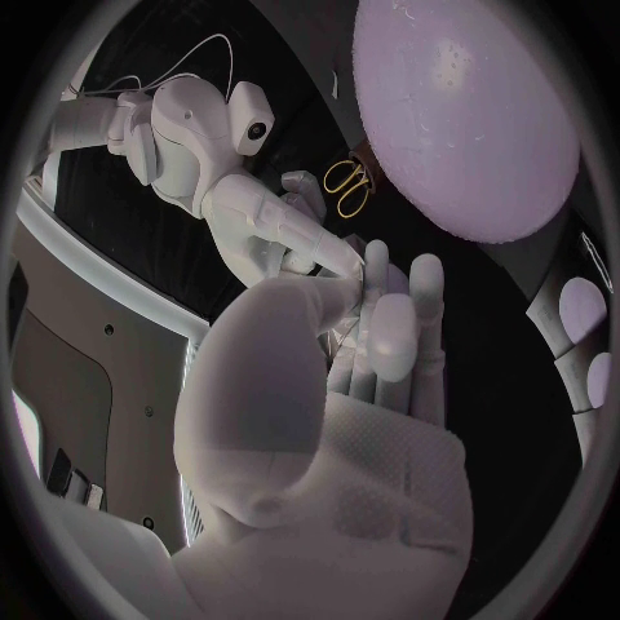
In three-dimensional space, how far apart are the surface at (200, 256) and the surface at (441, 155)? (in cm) Around 150.5 cm.
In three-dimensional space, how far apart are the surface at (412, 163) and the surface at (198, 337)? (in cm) Around 184.3 cm.
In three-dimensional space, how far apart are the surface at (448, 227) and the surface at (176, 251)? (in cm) Around 155.4 cm.
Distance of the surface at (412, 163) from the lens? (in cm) Around 7.1 cm.
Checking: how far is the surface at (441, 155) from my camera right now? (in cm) Around 5.5 cm.
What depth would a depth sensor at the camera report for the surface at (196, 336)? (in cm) Around 147.1 cm.
